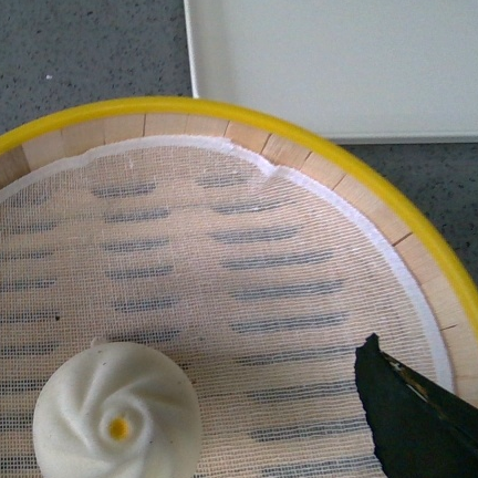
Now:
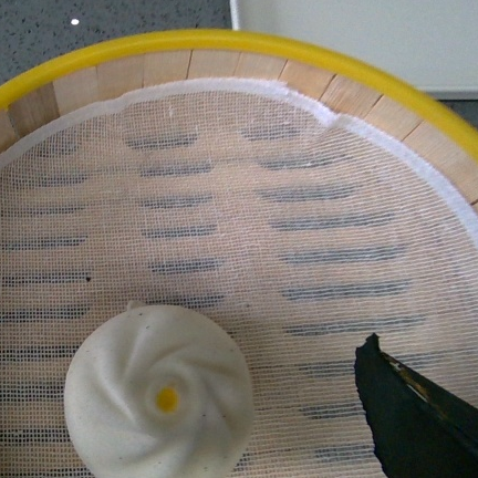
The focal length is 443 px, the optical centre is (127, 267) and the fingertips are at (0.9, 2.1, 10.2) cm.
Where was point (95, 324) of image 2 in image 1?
[63, 359]
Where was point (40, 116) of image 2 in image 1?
[12, 172]
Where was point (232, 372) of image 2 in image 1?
[180, 402]
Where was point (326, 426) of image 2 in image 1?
[272, 448]
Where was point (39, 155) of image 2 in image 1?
[12, 206]
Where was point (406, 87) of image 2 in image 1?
[332, 145]
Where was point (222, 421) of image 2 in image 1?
[170, 446]
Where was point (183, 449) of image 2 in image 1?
[134, 473]
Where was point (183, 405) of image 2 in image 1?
[132, 433]
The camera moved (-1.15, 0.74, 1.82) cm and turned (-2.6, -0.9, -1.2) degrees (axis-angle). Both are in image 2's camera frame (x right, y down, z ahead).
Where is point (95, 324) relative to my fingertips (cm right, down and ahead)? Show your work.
Same point in image 1: (63, 359)
Lens distortion: small
With the camera's turn undone = (63, 359) rotated by (2.6, 0.9, 1.2) degrees = (69, 337)
Disparity in x = 69 - 95 = -26 px
Pixels from centre = 69 - 127 = -58 px
Depth = (focal length * move right - pixels from centre * move ahead) / disparity = (443 * (-1.15) - (-58) * 1.82) / (-26) = (-509.45 - (-105.56)) / (-26) = -403.89 / (-26) = 15.5 cm
Right of the camera = (x - centre x) * depth / focal length = (95 - 127) * 15.5 / 443 = -1.1 cm
Down from the camera = (y - centre y) * depth / focal length = (324 - 267) * 15.5 / 443 = 2.0 cm
Offset = (right, down, depth) - fingertips = (-1.1, 2.0, 15.5) - (0.9, 2.1, 10.2) = (-2.0, -0.1, 5.3) cm
If I closed now, would that point be between the fingertips? no
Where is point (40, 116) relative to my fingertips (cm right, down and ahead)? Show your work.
Same point in image 1: (12, 172)
Lens distortion: small
With the camera's turn undone = (12, 172) rotated by (2.6, 0.9, 1.2) degrees = (20, 149)
Disparity in y = 149 - 116 = 33 px
Pixels from centre = 149 - 267 = -118 px
Depth = (focal length * move down - pixels from centre * move ahead) / disparity = (443 * 0.74 - (-118) * 1.82) / 33 = (327.82 - (-214.76)) / 33 = 542.58 / 33 = 16.4 cm
Right of the camera = (x - centre x) * depth / focal length = (40 - 127) * 16.4 / 443 = -3.2 cm
Down from the camera = (y - centre y) * depth / focal length = (116 - 267) * 16.4 / 443 = -5.6 cm
Offset = (right, down, depth) - fingertips = (-3.2, -5.6, 16.4) - (0.9, 2.1, 10.2) = (-4.1, -7.7, 6.2) cm
If I closed now, would that point be between the fingertips? no
